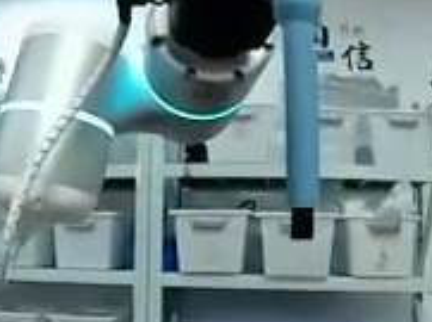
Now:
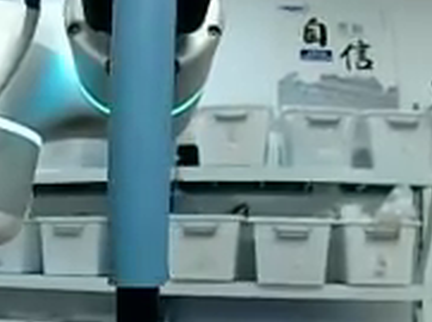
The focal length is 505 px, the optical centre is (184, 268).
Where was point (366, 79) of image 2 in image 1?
[366, 79]
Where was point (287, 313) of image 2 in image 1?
[292, 305]
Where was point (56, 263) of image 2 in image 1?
[68, 257]
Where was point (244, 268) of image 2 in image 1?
[252, 261]
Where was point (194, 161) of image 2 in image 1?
[203, 158]
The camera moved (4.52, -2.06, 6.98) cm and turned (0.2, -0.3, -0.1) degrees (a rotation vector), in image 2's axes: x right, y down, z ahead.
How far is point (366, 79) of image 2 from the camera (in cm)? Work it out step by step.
In image 1: (366, 79)
Lens distortion: too large to triangulate
Depth by eye ≈ 222.0 cm
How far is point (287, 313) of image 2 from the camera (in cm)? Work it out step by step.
In image 1: (292, 305)
Lens distortion: small
Corrected for the turn = (292, 305) rotated by (-0.2, 0.3, 0.1) degrees = (295, 307)
Parallax in x = 295 - 287 = 8 px, too small to triangulate
Depth by eye ≈ 230.9 cm
